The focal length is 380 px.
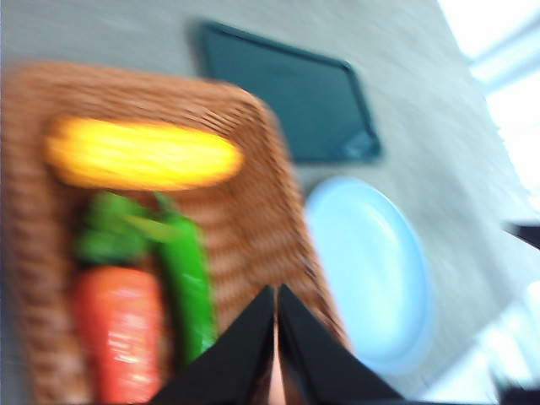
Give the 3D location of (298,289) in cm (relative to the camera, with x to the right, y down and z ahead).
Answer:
(1.4, 7.0, 30.4)

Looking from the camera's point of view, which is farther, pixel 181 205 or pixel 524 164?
pixel 524 164

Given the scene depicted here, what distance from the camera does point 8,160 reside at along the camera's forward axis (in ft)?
0.638

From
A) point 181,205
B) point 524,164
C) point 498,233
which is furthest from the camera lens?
point 524,164

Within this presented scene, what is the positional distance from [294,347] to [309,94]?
17.16 inches

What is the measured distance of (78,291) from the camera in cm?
21.2

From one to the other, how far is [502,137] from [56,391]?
1.024 meters

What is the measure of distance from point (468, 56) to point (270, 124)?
0.898 m

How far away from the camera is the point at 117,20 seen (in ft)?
1.149

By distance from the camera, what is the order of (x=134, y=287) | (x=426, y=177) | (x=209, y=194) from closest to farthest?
1. (x=134, y=287)
2. (x=209, y=194)
3. (x=426, y=177)

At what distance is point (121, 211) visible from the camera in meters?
0.219

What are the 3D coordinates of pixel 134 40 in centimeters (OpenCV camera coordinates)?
(-13.4, -14.8, 35.4)

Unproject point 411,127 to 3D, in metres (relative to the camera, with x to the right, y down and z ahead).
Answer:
(0.219, -0.124, 0.645)

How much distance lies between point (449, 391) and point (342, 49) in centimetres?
48.9

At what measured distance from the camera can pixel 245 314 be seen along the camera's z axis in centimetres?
10.3

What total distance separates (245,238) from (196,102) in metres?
0.117

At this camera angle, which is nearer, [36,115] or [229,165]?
[36,115]

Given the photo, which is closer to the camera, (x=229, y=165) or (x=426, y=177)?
(x=229, y=165)

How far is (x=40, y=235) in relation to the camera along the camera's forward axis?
192 mm

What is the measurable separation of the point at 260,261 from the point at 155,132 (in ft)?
0.429

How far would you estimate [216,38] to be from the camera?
415 mm

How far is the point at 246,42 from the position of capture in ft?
1.459

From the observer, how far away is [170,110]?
29.5 cm
